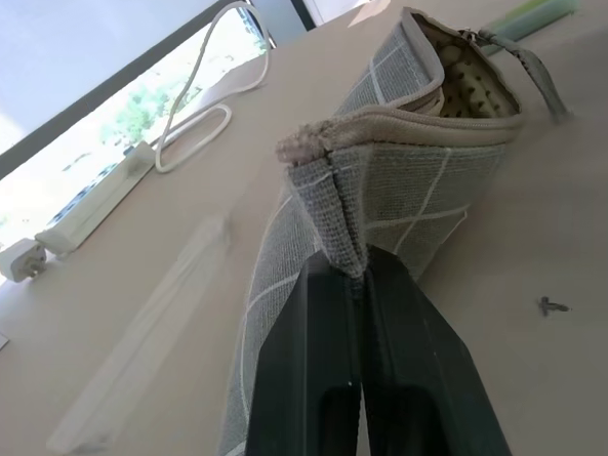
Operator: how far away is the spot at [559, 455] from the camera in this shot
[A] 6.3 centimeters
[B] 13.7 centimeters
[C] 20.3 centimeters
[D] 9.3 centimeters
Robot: D
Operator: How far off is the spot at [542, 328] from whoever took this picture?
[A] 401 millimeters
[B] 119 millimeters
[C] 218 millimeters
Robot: B
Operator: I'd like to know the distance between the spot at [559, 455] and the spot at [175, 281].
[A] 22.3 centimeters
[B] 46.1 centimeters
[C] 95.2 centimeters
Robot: A
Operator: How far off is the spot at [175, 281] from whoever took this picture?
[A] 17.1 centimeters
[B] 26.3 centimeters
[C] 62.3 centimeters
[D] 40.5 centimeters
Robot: B
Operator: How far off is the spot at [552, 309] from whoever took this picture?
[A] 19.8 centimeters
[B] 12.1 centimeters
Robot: B
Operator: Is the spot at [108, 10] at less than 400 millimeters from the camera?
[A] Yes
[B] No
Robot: B
